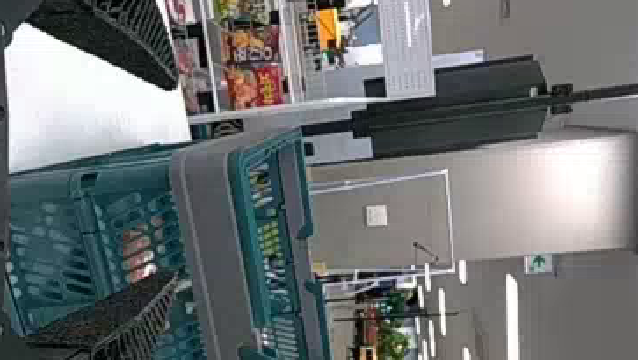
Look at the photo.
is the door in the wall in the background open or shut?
looks shut

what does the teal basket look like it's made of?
it looks like it's made of plastic.

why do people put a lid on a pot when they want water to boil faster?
the lid keeps heat and steam in, so the water warms up quicker.

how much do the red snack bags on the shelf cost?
can't tell from the photo

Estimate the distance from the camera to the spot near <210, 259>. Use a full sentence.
The spot near <210, 259> sits 0.32 m from the camera.

